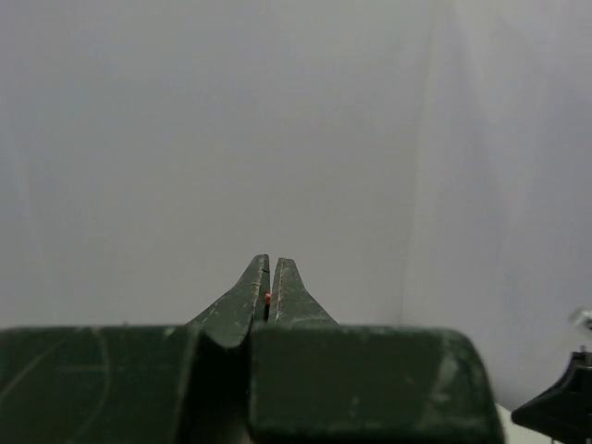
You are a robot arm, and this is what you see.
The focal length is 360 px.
- Okay, the spot at pixel (41, 317) versus the spot at pixel (478, 62): which one's closer to the camera?
= spot at pixel (41, 317)
- I want to know how far the spot at pixel (483, 125) is from the camera. Use millimeters. No need to be exact. Digits only.
= 780
- Where along the depth axis is the spot at pixel (328, 68), counting from the camera? Use millimeters. No need to be exact. Digits only.
= 673
- Which one is less deep in the scene, the spot at pixel (193, 205) or the spot at pixel (349, 54)?
= spot at pixel (193, 205)
- Camera-to-spot at pixel (362, 237) range? Use millimeters. No need to be exact. Digits only.
= 863
- What's the straight distance from the spot at pixel (328, 68) over to the spot at pixel (478, 62)? Use millimeters. No need to be exact. Digits only.
= 343
